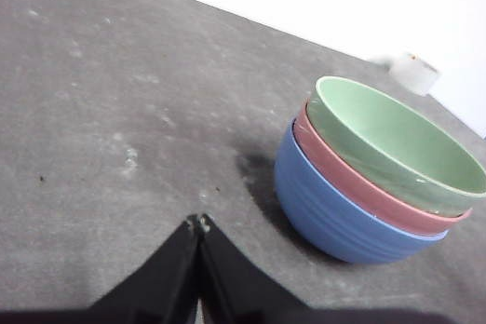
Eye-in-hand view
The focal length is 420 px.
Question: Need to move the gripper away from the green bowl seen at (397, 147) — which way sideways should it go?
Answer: Left

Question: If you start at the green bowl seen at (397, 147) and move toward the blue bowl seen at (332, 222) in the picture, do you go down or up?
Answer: Down

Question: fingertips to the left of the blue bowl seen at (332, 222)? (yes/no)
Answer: Yes

